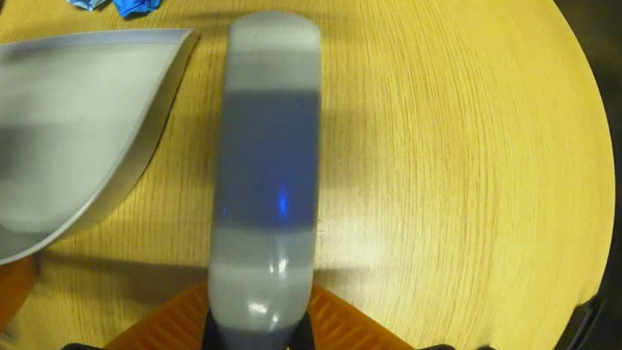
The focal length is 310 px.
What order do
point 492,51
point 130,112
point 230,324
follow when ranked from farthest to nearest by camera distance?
1. point 492,51
2. point 130,112
3. point 230,324

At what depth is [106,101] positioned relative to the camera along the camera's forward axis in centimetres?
12.4

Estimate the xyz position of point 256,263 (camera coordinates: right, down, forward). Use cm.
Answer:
(-1.7, 3.2, 9.2)

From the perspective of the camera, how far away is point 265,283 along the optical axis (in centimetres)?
9.2

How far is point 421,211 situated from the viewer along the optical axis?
15.5cm

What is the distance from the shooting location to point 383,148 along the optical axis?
155mm

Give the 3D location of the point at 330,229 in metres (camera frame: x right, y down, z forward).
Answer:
(0.010, 0.030, 0.146)

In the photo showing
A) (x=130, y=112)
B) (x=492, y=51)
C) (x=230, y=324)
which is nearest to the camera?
(x=230, y=324)

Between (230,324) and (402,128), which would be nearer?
(230,324)

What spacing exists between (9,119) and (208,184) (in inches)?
5.38

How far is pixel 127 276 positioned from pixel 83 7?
0.674 ft

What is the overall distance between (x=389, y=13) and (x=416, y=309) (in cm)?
20.5

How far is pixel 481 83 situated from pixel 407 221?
118 millimetres

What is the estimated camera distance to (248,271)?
91 millimetres

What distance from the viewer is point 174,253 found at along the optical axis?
5.29 inches

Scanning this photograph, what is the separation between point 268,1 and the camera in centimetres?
15.6

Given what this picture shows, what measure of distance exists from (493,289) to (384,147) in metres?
0.13

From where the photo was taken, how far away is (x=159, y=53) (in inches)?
5.44

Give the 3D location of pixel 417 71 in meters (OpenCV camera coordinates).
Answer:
(0.067, -0.069, 0.165)

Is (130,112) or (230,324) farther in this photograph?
(130,112)

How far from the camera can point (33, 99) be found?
0.366ft

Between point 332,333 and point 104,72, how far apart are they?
17.8 cm

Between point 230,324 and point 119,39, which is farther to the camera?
point 119,39
